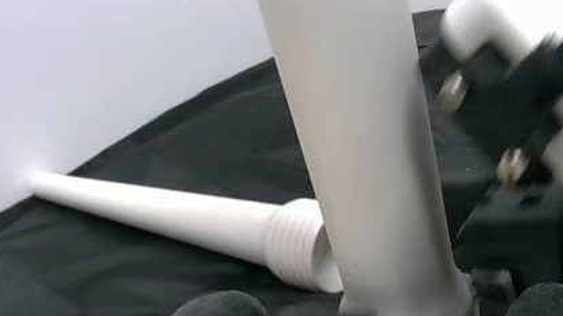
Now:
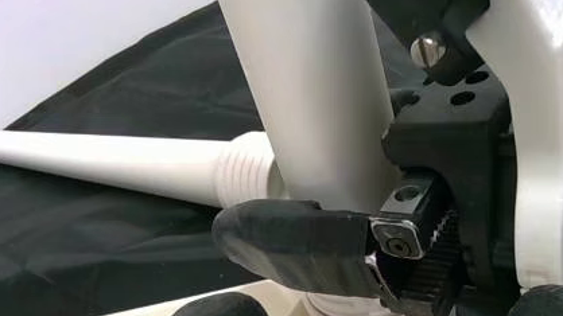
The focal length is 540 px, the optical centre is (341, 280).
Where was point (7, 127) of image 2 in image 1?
[73, 171]
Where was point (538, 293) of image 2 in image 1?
on the gripper
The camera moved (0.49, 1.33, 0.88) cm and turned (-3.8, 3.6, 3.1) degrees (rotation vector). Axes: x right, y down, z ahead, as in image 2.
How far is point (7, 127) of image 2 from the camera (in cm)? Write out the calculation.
Match in image 1: (73, 171)
Lens distortion: small
Without the rotation = (73, 171) rotated by (3.8, -3.6, -3.1) degrees = (18, 145)
Shift in y = 145 - 127 = 18 px
Pixels from centre = 145 - 280 = -135 px
Depth = (focal length * move down - pixels from centre * move ahead) / shift = (540 * 1.33 - (-135) * 0.88) / 18 = (718.2 - (-118.8)) / 18 = 837 / 18 = 46.5 cm
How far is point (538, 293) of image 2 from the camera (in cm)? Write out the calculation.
Match in image 1: it moves with the camera, so can't triangulate
Depth by eye ≈ 9.6 cm
